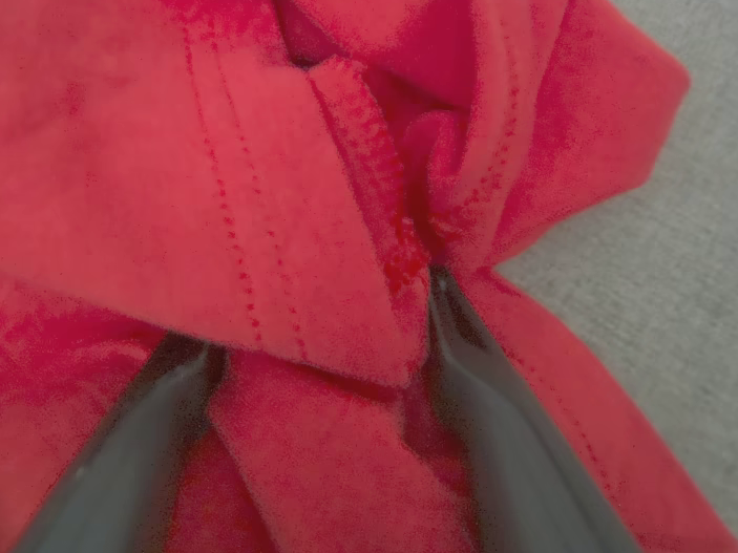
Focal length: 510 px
is pixel <652, 23> more distant from the lens than pixel <713, 360> Answer: yes
What's the camera depth reading for pixel <647, 311>? Reply in plain English. Answer: Pixel <647, 311> appears at a camera distance of 8.9 cm.
How far does pixel <649, 239> lie from the point of view of this shot? Reply in plain English. Answer: In this image, the depth of pixel <649, 239> is roughly 9.3 cm.
